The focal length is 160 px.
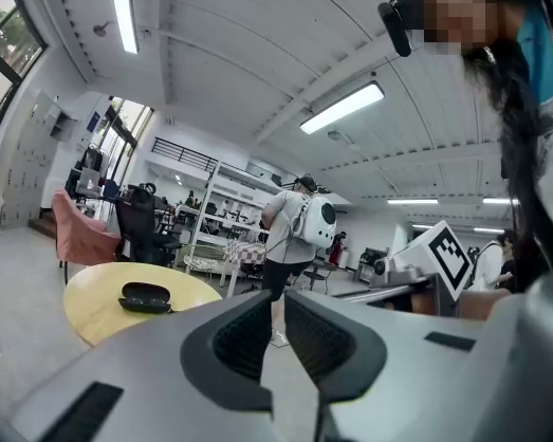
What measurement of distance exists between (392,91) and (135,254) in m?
3.13

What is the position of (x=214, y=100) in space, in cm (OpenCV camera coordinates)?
(-106.1, -203.1, 220.2)

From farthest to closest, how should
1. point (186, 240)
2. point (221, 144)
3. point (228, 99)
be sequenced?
point (221, 144)
point (186, 240)
point (228, 99)

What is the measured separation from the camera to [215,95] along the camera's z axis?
6.775 ft

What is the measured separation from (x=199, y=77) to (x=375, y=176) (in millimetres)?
3941

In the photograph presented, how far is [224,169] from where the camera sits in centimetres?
251.5

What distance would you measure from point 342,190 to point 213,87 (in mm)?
4080

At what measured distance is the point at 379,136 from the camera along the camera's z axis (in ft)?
6.82

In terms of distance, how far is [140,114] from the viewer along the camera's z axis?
4.19 metres

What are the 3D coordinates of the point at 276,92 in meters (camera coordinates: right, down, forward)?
(0.002, -1.763, 1.820)

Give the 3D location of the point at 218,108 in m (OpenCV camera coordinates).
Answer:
(-1.043, -2.011, 2.388)

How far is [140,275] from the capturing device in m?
0.56

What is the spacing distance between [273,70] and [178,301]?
91.59 inches

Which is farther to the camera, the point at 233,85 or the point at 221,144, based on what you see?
the point at 221,144

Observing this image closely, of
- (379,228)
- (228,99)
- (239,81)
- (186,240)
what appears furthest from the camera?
(379,228)

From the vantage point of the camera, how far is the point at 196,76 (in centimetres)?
166.8

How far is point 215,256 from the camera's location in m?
2.57

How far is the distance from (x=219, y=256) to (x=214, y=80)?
2748 mm

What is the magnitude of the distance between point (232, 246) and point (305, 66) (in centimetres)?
242.7

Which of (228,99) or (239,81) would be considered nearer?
(239,81)

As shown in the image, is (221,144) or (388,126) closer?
(388,126)

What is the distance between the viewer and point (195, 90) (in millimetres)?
1962

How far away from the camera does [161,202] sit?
3.19 meters
